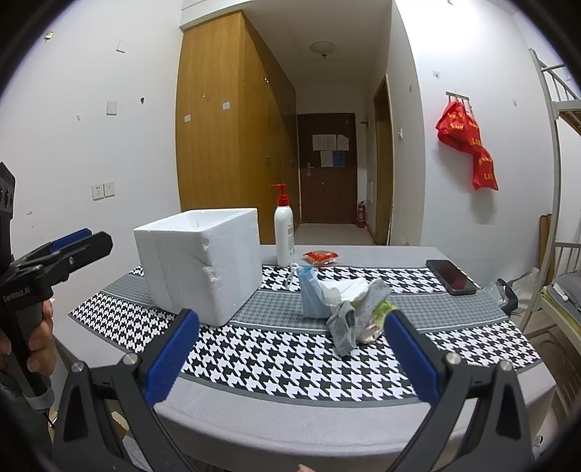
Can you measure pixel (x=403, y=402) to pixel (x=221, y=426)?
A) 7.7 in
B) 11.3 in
A)

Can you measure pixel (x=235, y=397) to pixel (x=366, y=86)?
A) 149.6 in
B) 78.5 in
A)

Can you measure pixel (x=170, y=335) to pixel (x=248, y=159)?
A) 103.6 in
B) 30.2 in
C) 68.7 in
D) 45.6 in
C)

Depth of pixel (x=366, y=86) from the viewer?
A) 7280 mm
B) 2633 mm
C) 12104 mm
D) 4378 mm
B)

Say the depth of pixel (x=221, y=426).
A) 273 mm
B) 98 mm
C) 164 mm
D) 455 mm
C)

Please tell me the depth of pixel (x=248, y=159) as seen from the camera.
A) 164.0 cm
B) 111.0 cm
A)

